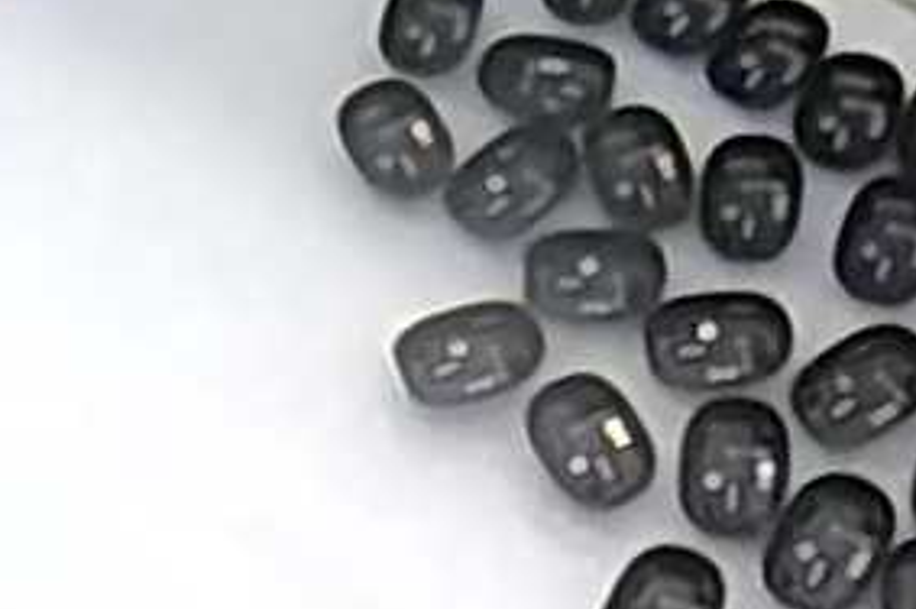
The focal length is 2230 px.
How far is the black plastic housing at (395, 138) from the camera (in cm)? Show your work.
Edge pixels: (392, 78), (392, 196)
Actual size ≈ 2.4 cm
Size in pixels = 196 − 78 = 118 px
Depth = focal length × actual size ÷ size in pixels = 2230 × 2.4 ÷ 118 = 45.4 cm
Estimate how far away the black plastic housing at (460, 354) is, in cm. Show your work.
Edge pixels: (397, 372), (543, 332)
Actual size ≈ 2.9 cm
Size in pixels = √((543 − 397)² + (372 − 332)²) = 151 px
Depth = focal length × actual size ÷ size in pixels = 2230 × 2.9 ÷ 151 = 42.8 cm
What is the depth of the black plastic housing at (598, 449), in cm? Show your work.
Edge pixels: (550, 382), (627, 503)
Actual size ≈ 2.7 cm
Size in pixels = √((627 − 550)² + (503 − 382)²) = 143 px
Depth = focal length × actual size ÷ size in pixels = 2230 × 2.7 ÷ 143 = 42.1 cm
